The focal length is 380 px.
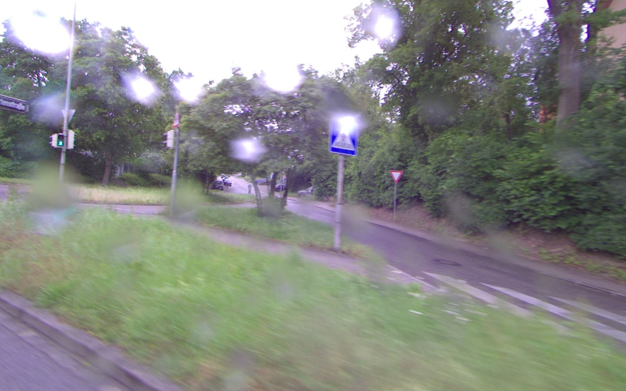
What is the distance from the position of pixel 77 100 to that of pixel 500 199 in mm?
34012

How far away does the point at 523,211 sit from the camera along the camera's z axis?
13437 millimetres

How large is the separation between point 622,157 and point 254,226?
34.3 ft

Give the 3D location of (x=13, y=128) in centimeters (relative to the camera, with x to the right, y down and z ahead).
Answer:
(-2441, -524, 3084)

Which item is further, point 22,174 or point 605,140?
point 22,174

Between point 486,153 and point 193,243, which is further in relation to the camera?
point 486,153

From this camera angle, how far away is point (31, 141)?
38604mm

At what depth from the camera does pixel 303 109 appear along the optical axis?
10963 millimetres

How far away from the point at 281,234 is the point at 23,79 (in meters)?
34.2

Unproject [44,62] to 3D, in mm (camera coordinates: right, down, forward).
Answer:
(-24424, -11605, 34409)

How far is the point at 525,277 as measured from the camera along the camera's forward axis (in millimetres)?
9837

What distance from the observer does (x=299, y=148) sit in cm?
1176

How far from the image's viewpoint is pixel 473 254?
13.6m

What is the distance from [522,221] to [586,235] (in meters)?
2.51

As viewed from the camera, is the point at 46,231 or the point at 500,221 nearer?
the point at 46,231

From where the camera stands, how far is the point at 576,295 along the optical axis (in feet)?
26.8

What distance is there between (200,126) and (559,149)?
1171 cm

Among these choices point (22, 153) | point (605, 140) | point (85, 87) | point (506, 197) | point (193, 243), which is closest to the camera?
point (193, 243)

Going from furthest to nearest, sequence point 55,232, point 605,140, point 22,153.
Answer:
point 22,153 → point 605,140 → point 55,232

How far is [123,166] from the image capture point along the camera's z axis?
4979 centimetres

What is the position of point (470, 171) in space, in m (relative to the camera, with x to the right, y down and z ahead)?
(6.65, -0.99, 16.01)

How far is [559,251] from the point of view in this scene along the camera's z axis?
12.3 metres

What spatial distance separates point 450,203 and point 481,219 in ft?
11.5
